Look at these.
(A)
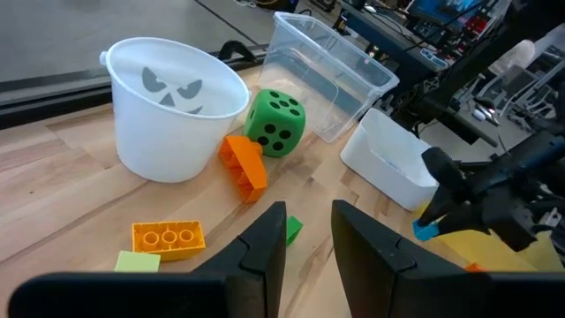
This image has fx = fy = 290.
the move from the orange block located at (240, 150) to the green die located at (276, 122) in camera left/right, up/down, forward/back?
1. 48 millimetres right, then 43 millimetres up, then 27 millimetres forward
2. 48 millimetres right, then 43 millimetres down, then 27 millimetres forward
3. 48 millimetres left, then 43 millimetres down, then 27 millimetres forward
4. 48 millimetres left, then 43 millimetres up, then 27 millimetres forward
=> 1. 48 millimetres right, then 43 millimetres up, then 27 millimetres forward
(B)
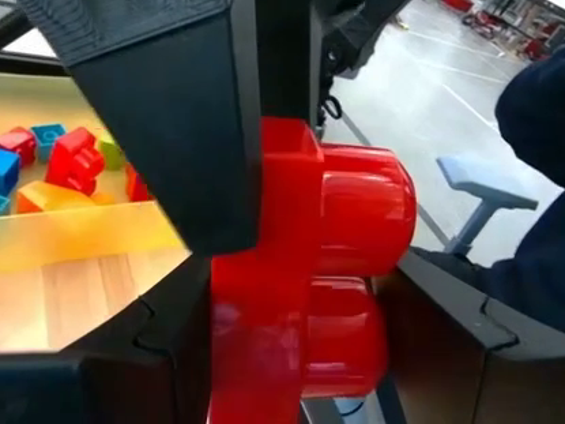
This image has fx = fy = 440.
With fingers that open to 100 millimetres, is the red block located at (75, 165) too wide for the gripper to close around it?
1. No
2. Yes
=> 1. No
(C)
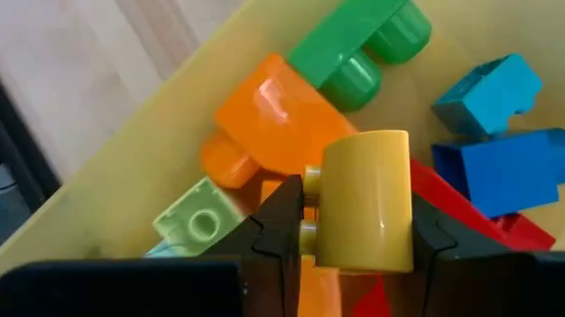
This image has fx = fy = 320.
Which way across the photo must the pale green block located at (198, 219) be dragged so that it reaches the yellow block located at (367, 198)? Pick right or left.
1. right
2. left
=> 1. right
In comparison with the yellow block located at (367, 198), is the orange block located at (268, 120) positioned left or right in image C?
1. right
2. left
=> 2. left
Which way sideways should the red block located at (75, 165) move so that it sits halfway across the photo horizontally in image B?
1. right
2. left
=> 1. right
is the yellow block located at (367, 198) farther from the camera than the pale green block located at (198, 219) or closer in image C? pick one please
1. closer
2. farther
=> 1. closer
